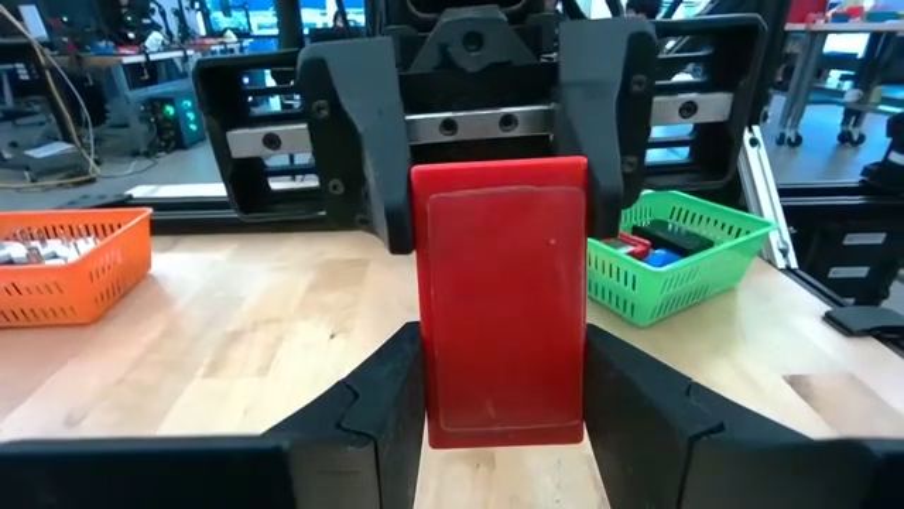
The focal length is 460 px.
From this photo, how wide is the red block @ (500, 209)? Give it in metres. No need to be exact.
roughly 0.03 metres
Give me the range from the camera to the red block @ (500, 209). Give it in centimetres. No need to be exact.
roughly 9 centimetres
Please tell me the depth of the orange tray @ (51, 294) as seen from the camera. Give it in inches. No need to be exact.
roughly 13 inches
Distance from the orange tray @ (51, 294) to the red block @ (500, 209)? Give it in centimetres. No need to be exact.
roughly 38 centimetres
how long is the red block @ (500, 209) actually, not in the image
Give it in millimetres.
roughly 58 millimetres
